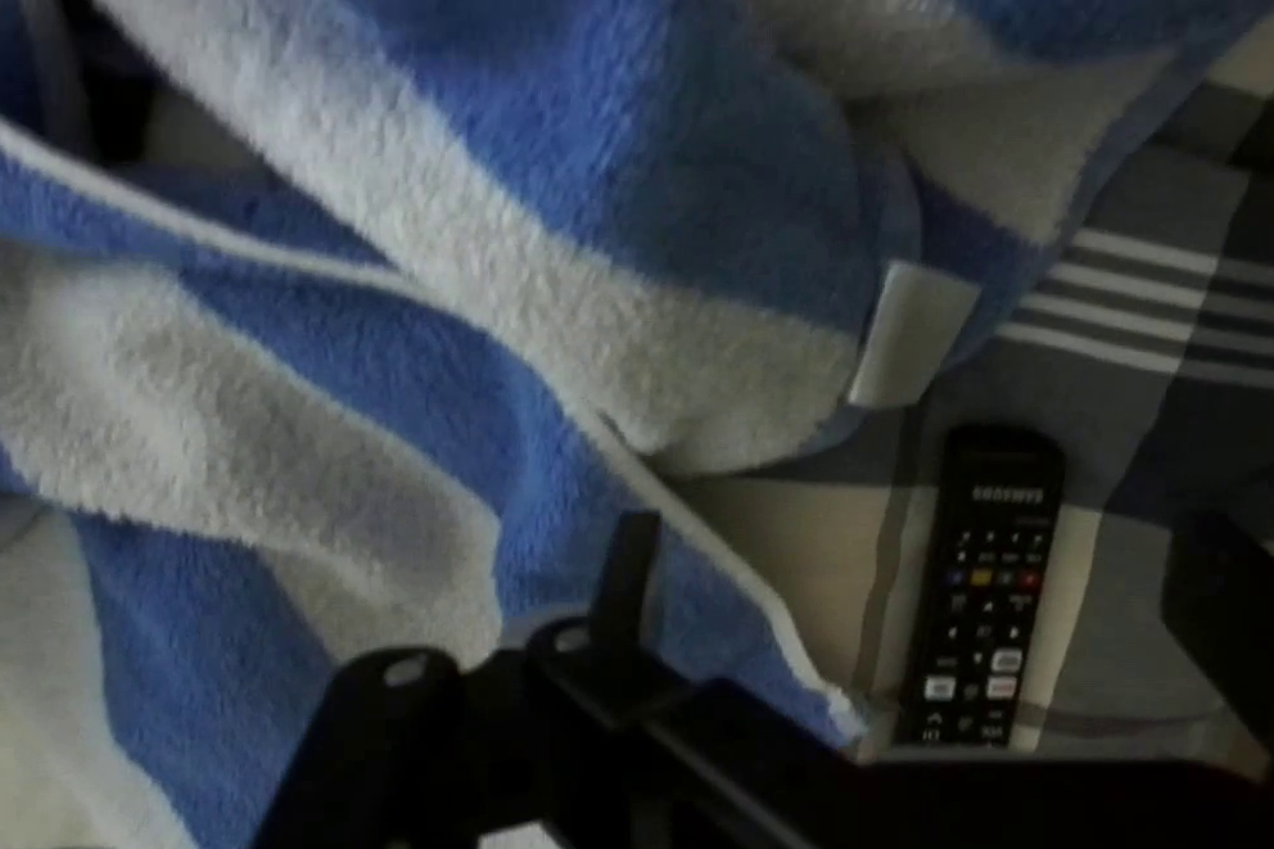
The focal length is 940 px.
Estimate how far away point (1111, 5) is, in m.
0.195
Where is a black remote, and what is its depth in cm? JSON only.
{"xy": [992, 590], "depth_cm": 31.3}
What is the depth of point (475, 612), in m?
0.273
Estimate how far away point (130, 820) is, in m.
0.292
